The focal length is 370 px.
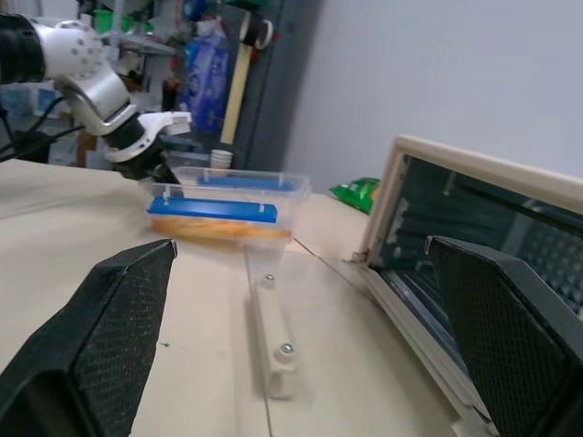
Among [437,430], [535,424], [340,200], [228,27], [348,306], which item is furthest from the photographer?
[228,27]

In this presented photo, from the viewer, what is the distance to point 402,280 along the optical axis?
1.352ft

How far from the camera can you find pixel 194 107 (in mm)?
1246

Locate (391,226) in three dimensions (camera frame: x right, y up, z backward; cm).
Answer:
(11.7, -0.9, -42.9)

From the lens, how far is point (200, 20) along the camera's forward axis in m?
1.217

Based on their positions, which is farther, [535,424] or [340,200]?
[340,200]

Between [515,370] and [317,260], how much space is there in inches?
17.08

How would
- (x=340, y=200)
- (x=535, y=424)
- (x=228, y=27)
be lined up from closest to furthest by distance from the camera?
(x=535, y=424) < (x=340, y=200) < (x=228, y=27)

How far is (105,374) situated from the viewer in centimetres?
6.2

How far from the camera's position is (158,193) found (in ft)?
1.376

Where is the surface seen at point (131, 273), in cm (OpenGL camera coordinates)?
(-3.2, -1.1, -7.3)

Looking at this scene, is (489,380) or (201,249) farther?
(201,249)

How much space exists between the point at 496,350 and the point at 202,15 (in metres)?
1.386

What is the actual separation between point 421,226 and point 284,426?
0.946 feet

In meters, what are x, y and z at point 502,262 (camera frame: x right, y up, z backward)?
(0.041, -0.009, -0.072)

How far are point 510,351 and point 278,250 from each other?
17.44 inches

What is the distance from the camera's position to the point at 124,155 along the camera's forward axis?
426 mm

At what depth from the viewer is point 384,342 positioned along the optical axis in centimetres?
33.7

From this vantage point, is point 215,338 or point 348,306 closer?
point 215,338

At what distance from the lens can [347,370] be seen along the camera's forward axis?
0.290 meters

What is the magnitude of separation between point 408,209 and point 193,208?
244 millimetres

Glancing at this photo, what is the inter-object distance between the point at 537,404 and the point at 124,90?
464 mm

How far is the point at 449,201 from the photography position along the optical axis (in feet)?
1.427
